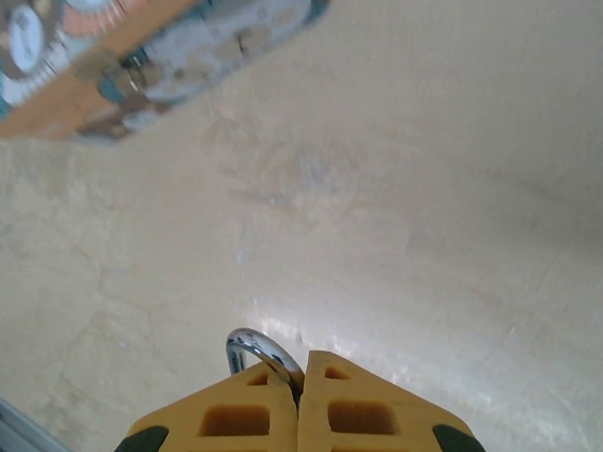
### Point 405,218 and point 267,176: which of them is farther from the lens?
point 267,176

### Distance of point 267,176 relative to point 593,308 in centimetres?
14.4

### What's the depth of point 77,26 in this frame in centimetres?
15.6

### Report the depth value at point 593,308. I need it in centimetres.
14.9

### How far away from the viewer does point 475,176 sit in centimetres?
16.4

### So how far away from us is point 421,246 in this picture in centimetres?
17.5

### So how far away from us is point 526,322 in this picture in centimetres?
15.9

